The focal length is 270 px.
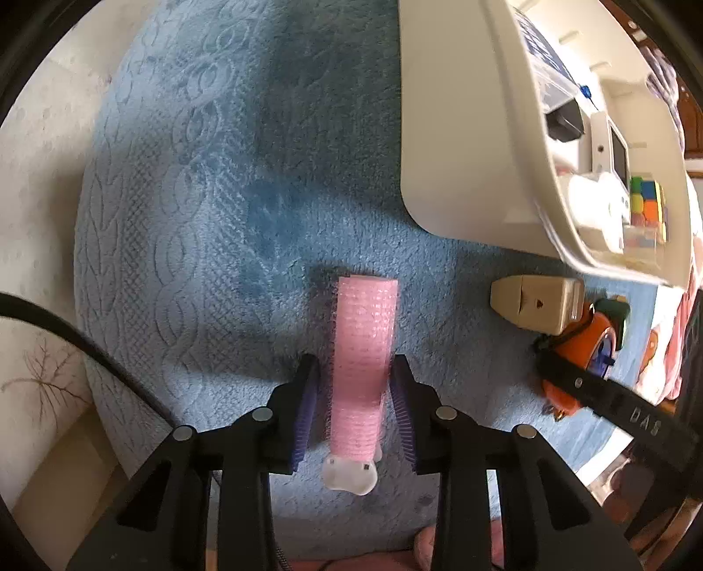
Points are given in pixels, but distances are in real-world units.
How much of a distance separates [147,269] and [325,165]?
94 mm

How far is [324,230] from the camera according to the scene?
0.110m

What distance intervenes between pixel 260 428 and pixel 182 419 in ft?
0.281

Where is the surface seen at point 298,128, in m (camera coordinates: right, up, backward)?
(-0.023, 0.071, -0.099)

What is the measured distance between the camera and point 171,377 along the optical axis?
0.358 feet

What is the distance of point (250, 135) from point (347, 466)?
15.8 centimetres

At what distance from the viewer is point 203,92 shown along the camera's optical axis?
3.35 inches

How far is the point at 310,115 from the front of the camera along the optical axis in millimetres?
98

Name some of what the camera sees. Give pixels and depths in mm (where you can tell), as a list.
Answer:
- colour cube [649, 201]
- blue blanket [220, 197]: 99 mm
- white bin [462, 132]
- beige box [535, 302]
- pink hair roller [362, 355]: 107 mm

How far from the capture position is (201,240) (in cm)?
10.1

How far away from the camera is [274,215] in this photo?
10.5 cm

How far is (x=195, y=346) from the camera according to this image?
0.357 feet

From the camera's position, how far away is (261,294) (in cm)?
11.1

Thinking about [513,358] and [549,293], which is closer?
[549,293]

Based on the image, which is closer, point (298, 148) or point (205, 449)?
point (205, 449)

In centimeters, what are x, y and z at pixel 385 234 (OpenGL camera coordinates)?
(1.4, 2.6, -11.5)

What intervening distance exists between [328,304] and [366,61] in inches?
4.79
